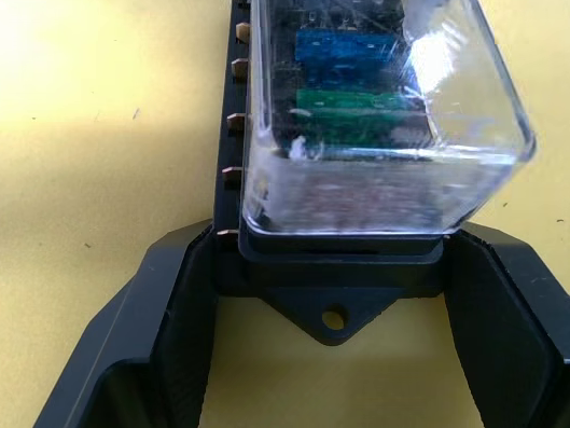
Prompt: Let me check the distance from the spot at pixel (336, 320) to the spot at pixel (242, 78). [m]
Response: 0.060

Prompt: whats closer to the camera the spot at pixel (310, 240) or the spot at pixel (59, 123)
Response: spot at pixel (310, 240)

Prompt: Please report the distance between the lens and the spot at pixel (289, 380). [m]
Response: 0.089

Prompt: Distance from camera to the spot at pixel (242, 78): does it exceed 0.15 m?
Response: nope

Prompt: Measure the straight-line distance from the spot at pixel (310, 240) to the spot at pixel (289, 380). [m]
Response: 0.032

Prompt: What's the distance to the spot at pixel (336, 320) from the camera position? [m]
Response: 0.085

